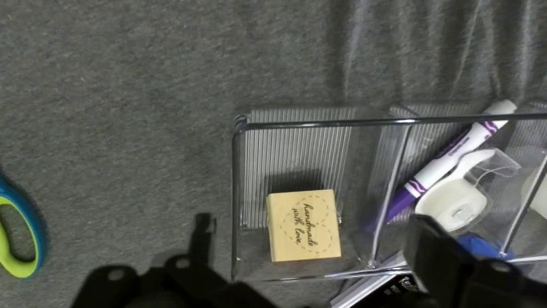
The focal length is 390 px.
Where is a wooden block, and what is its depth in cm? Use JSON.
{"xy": [304, 225], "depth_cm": 29.6}
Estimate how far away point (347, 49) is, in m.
0.26
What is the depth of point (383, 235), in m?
0.35
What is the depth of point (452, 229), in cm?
34.3
